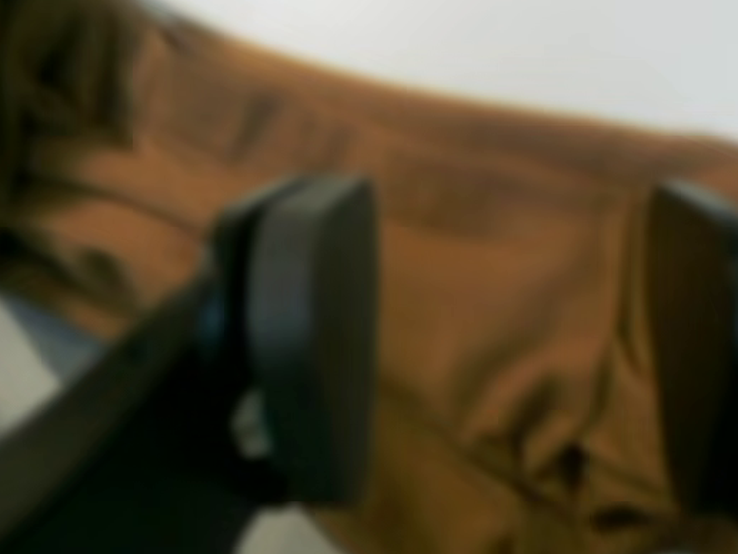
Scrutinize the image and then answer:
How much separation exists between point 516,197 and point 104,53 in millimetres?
142

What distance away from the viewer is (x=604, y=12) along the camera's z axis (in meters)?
0.225

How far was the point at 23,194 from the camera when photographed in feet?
0.870

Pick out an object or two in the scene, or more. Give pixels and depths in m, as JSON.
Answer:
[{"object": "crumpled T-shirt", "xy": [471, 199], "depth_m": 0.229}]

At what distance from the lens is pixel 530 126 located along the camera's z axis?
225 millimetres

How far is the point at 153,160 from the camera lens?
26.0 centimetres

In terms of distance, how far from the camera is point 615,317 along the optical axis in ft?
0.676

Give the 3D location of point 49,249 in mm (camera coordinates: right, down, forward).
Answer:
(-97, -9, 263)

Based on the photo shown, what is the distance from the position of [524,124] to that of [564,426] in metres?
0.088

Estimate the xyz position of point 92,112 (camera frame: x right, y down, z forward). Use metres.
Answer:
(-0.085, -0.052, 0.267)

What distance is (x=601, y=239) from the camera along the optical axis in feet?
0.699

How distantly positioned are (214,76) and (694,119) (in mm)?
149

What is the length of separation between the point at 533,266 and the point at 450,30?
8.0 centimetres

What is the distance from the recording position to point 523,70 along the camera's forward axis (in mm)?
234

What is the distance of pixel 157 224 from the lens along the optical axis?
0.254m
